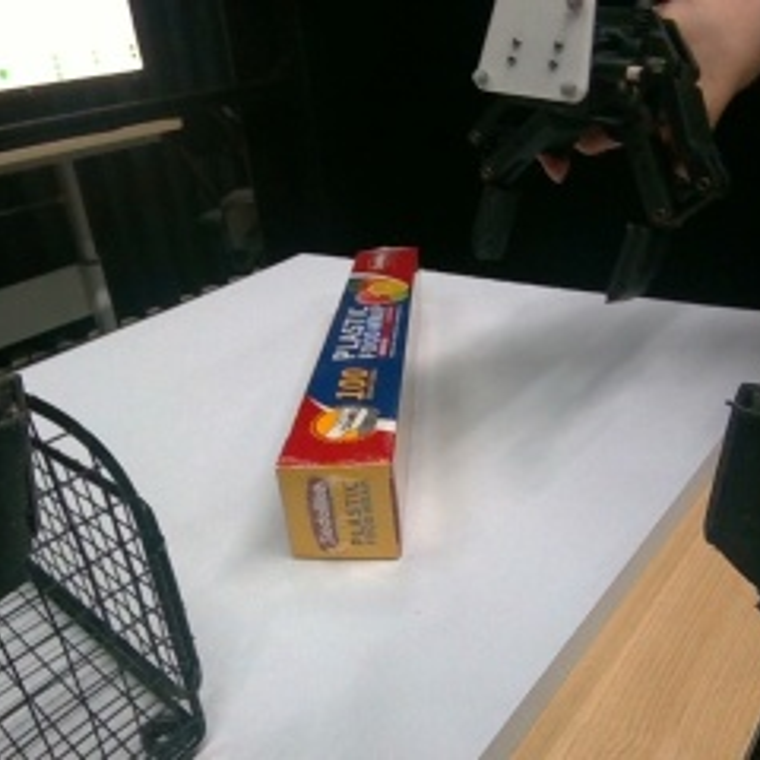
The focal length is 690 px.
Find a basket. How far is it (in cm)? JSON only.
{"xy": [77, 685], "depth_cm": 26.7}
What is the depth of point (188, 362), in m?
0.562
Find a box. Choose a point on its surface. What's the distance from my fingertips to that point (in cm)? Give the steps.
Where the fingertips would meet: pixel (366, 426), depth ~ 11.4 cm
Box: pixel (343, 457), depth ~ 30.4 cm
Forward = object depth - fingertip depth = 30.4 - 11.4 = 19.0 cm
Right of the fingertips ~ 0.6 cm
Down from the fingertips ~ 2.6 cm
Distance = sqrt(forward**2 + right**2 + down**2) = sqrt(19.0**2 + 0.6**2 + 2.6**2) = 19.2 cm
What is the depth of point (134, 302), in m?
2.014
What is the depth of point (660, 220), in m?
0.318
